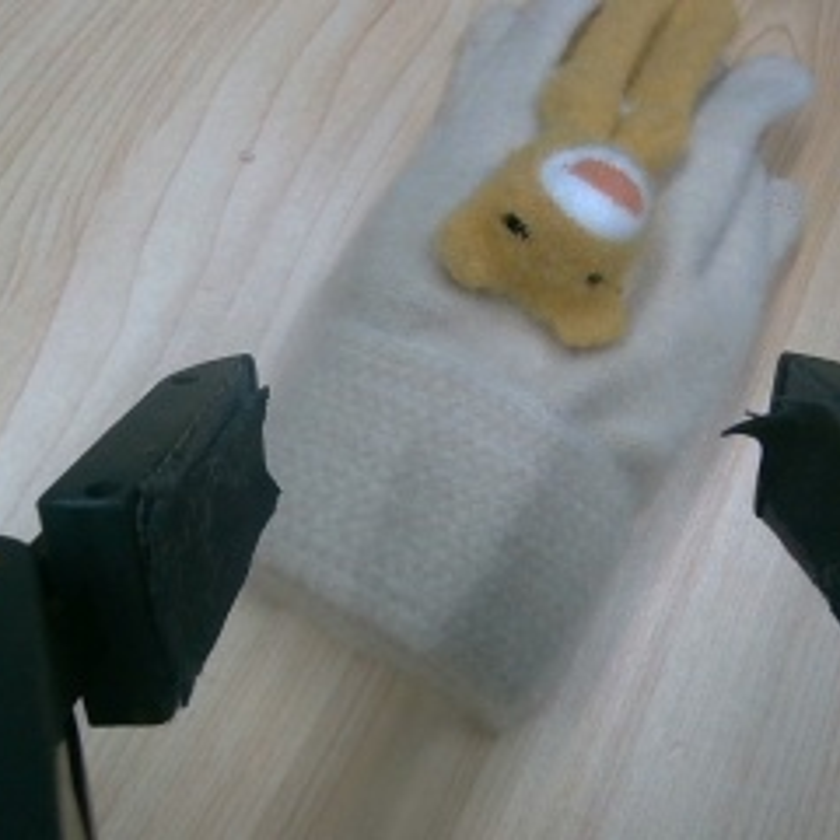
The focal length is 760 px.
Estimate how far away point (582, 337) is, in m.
0.14
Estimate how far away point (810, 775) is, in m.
0.16
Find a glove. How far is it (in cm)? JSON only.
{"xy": [477, 446], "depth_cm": 13.6}
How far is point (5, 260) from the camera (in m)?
0.18
